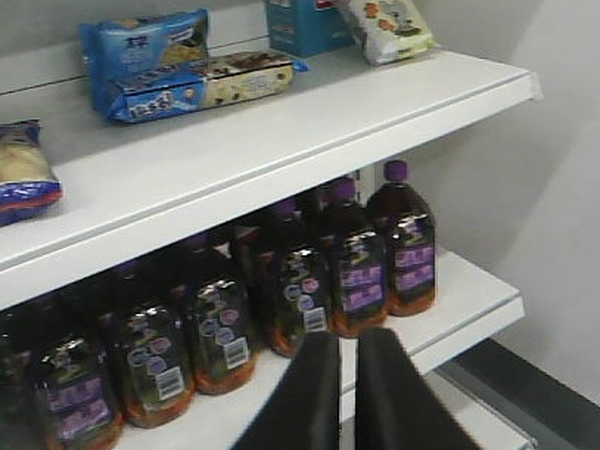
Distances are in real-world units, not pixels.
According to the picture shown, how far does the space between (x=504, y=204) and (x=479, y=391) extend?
38.6 centimetres

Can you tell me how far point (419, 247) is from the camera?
889 mm

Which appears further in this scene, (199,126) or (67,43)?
(67,43)

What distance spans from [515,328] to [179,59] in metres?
0.77

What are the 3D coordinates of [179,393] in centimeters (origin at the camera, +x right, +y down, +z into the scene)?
(-12.9, 18.0, 80.0)

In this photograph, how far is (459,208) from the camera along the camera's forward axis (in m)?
1.31

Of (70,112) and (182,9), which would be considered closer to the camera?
(70,112)

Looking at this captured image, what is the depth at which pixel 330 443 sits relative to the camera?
88 millimetres

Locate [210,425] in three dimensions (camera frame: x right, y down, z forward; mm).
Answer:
(-95, 214, 796)

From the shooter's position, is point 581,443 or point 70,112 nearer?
point 70,112

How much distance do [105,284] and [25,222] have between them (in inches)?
8.04

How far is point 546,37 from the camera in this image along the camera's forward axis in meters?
1.03

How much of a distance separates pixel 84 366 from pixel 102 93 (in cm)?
29.3

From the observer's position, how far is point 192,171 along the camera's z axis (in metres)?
0.67

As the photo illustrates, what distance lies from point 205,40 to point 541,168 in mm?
557

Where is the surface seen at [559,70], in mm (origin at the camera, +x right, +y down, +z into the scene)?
(374, -224, 1032)

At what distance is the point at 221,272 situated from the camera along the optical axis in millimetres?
805

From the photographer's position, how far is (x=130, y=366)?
76.2 cm

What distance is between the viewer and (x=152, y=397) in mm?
785

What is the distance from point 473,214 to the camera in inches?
50.43

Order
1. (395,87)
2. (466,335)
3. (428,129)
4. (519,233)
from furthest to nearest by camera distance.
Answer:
(519,233), (466,335), (395,87), (428,129)

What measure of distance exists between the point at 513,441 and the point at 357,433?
1.03 meters

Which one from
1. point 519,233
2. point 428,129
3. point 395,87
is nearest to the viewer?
point 428,129
